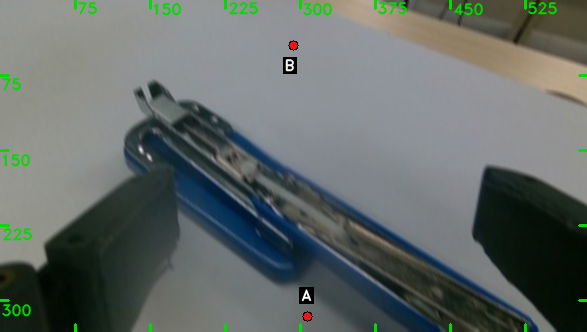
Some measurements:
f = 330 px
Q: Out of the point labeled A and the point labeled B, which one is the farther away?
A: My answer is the point labeled B.
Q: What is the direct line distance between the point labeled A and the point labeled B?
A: Roughly 22.4 cm.
